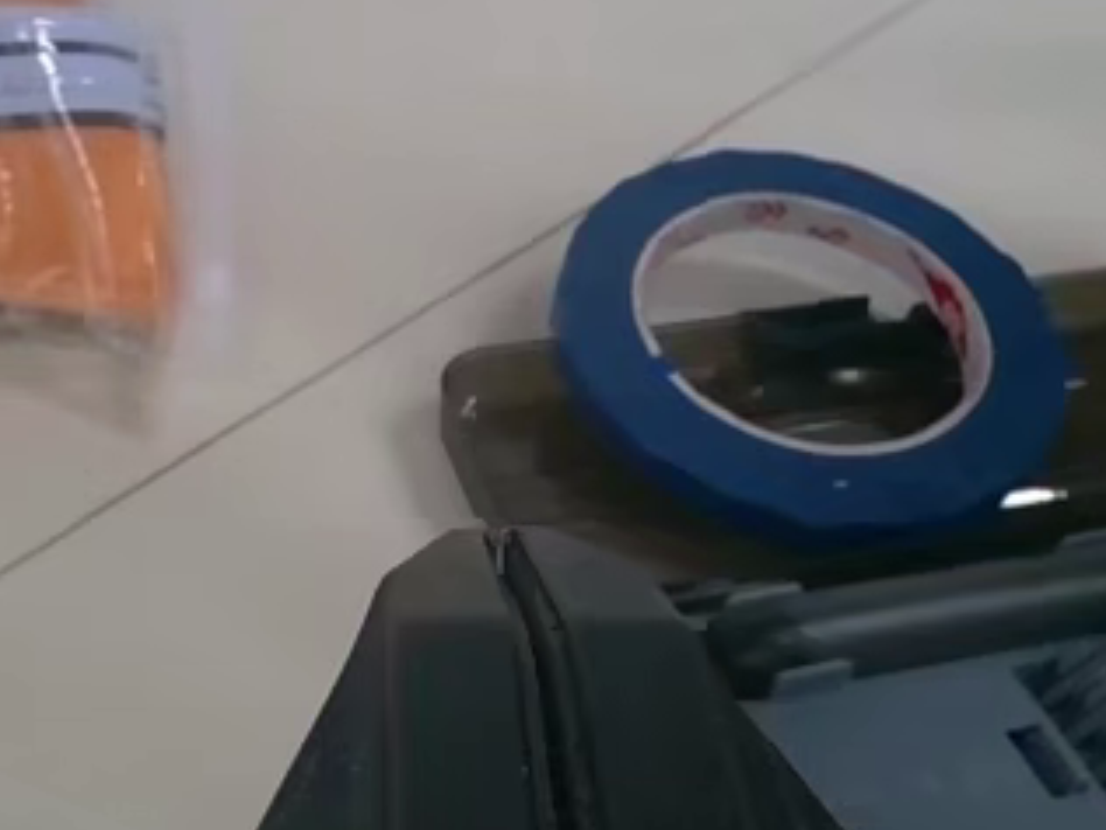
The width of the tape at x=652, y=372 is 111 mm.
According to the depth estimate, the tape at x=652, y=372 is 291 mm from the camera.
